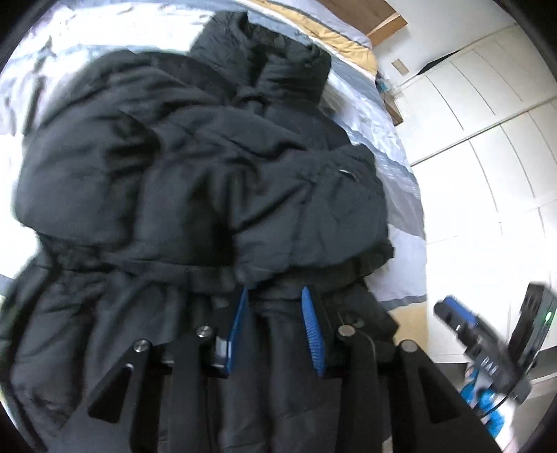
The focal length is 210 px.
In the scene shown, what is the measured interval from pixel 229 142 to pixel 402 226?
52.3 cm

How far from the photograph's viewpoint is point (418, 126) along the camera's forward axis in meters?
1.197

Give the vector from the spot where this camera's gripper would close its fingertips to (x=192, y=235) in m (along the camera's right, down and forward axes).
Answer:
(-0.056, -0.034, 0.007)

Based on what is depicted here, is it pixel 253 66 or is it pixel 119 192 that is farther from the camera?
pixel 253 66

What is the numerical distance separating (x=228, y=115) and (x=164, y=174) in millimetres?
72

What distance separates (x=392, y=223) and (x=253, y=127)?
0.441 m

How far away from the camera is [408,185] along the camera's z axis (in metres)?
0.613

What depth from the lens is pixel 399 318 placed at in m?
0.405

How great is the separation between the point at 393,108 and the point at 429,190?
2.211 ft

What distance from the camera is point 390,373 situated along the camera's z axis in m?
0.059

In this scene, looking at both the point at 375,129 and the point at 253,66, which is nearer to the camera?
the point at 253,66

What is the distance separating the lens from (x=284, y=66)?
296 millimetres

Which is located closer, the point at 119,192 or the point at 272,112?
the point at 119,192

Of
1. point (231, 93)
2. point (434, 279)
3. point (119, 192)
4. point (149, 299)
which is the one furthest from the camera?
point (434, 279)

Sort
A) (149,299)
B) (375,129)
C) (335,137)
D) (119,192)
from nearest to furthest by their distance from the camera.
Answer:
(119,192), (149,299), (335,137), (375,129)

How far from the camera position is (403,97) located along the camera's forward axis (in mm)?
1309

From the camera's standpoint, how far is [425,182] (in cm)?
116.6

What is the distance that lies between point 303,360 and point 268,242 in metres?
0.127

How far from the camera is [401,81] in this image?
125.9 centimetres

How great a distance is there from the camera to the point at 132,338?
11.7 cm

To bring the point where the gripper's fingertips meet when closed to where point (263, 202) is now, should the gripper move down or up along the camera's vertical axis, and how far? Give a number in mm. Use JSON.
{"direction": "up", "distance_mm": 58}

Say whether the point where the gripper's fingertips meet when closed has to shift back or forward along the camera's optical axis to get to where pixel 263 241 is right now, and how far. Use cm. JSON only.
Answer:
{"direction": "forward", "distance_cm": 2.4}

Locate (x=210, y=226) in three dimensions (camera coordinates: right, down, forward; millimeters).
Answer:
(-45, -6, 143)

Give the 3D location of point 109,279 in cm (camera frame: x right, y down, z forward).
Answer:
(-13.3, 3.6, 13.0)

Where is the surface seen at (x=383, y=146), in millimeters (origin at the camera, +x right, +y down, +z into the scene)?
(351, -288, 592)

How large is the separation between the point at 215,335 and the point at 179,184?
0.104 m

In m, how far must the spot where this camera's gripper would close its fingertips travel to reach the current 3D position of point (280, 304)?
0.067
